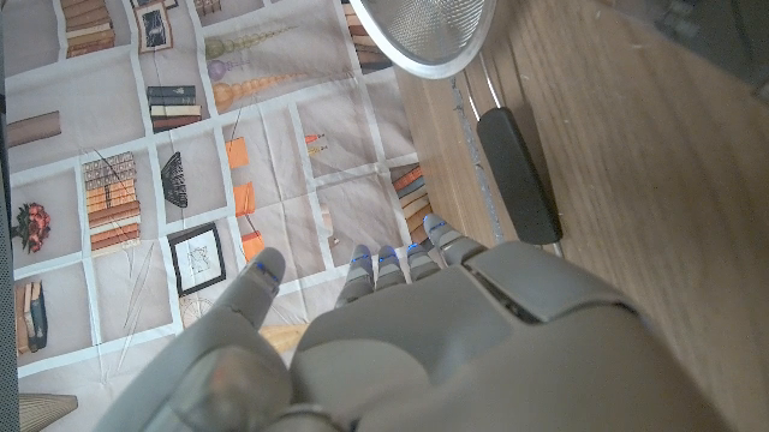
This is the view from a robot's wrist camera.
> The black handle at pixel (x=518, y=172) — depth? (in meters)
about 0.17 m
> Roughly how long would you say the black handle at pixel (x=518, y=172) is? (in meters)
about 0.09 m
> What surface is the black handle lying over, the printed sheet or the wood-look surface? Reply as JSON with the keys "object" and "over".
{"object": "black handle", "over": "wood-look surface"}
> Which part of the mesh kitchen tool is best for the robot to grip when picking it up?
Its black handle
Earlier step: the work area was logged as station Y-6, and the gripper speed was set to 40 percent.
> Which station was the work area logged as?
Y-6
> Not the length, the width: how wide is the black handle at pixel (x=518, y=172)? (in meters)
about 0.03 m
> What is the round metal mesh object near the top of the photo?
A strainer
